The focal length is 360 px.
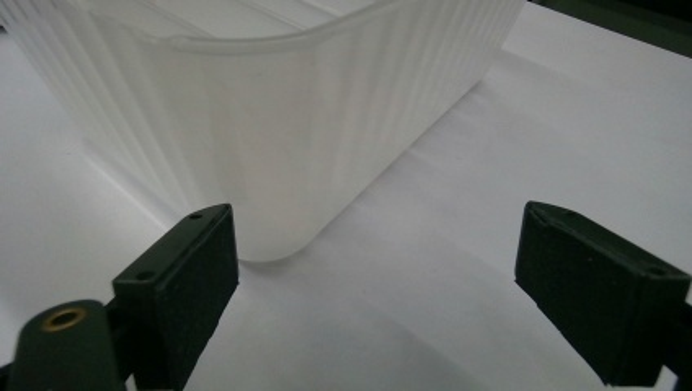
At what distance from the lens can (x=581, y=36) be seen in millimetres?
322

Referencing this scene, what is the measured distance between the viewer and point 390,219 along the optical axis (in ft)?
0.515

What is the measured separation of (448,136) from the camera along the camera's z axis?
0.659 feet

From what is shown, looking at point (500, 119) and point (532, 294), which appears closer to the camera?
point (532, 294)

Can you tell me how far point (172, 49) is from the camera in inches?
2.45

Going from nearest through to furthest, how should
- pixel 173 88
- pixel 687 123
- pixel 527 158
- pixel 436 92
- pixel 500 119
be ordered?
pixel 173 88 → pixel 436 92 → pixel 527 158 → pixel 500 119 → pixel 687 123

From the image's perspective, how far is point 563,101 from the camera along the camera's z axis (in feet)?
0.796

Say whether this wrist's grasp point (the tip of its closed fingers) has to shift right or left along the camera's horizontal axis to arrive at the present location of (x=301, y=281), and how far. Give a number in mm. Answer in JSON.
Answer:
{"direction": "left", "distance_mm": 25}

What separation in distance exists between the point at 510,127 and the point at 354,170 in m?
0.129

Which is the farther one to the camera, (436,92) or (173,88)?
(436,92)

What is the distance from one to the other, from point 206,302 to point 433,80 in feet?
0.405

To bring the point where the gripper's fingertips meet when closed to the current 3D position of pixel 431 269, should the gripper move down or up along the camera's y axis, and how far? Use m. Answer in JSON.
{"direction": "down", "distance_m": 0.024}

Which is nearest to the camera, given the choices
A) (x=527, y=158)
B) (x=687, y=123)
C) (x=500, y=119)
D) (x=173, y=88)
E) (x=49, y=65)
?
(x=173, y=88)

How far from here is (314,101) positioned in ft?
0.272

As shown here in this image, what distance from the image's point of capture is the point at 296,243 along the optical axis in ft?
0.429

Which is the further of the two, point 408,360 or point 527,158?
point 527,158

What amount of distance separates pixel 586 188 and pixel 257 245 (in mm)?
173

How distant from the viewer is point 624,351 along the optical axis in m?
0.067

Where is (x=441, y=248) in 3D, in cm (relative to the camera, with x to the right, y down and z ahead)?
(4.1, 2.3, 15.0)

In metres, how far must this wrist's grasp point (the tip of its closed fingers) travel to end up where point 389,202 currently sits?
0.052

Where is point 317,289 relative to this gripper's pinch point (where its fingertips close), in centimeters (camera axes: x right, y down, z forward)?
(-1.9, 2.8, 1.9)

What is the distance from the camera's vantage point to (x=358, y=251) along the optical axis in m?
0.144

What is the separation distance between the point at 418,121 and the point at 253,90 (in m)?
0.113

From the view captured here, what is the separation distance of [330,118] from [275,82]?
0.082 feet

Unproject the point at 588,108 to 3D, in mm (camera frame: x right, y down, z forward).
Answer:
(167, -60, 241)

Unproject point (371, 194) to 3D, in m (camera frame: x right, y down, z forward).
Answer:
(0.012, 0.000, 0.165)

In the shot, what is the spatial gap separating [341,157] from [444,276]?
6.6 cm
